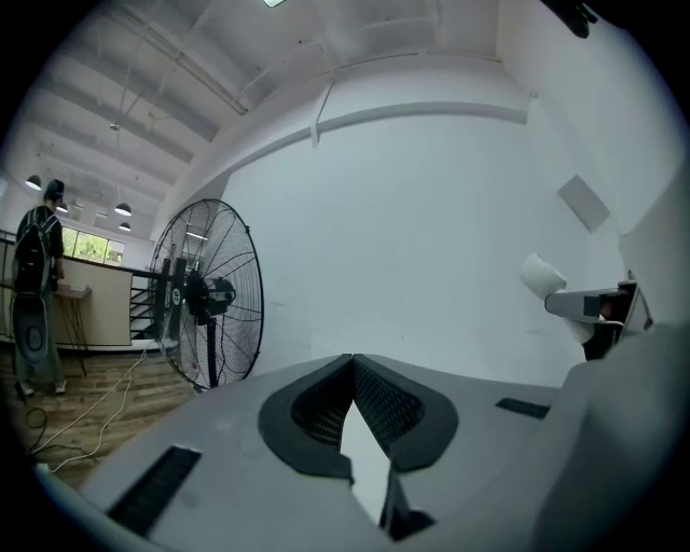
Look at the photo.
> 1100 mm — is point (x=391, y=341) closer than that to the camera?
yes
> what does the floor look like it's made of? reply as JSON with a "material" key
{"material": "wood or wood-look planks"}
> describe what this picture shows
A fisheye view from a gripper with dark textured fingers, facing a big white wall in an open room with a large black fan and a person standing at the left.
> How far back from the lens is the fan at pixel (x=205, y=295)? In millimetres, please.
~500 mm
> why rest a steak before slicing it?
So it keeps more of its juices
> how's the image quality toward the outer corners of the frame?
Dark, heavy fisheye vignetting
